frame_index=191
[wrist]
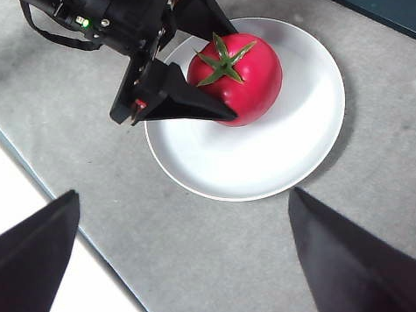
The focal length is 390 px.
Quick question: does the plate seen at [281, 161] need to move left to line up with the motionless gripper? Yes.
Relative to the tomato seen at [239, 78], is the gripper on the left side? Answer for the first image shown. Yes.
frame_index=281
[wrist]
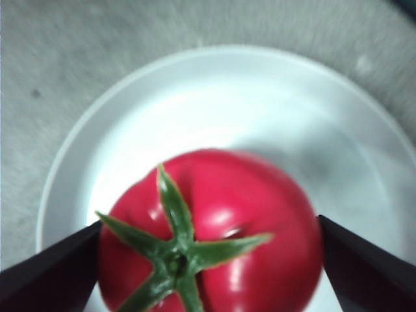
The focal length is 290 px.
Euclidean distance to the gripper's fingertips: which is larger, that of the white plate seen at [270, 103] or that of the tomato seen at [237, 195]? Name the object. The white plate.
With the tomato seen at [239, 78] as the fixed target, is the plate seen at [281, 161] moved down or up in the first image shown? Up.
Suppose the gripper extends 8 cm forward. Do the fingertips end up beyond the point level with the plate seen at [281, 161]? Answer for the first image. No.
